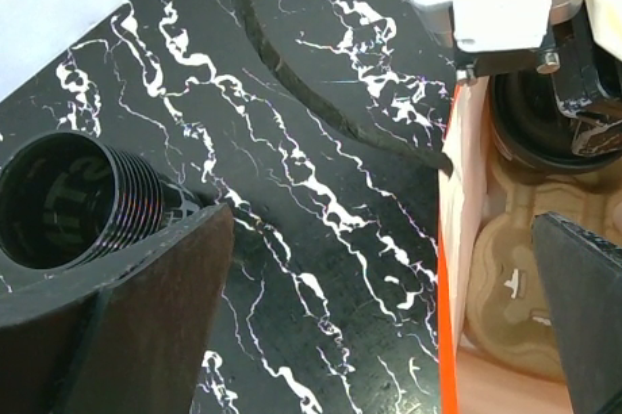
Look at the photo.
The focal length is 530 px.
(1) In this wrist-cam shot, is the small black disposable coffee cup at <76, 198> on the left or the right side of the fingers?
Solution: Going by the photo, left.
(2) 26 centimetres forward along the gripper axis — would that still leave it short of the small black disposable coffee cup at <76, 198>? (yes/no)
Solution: no
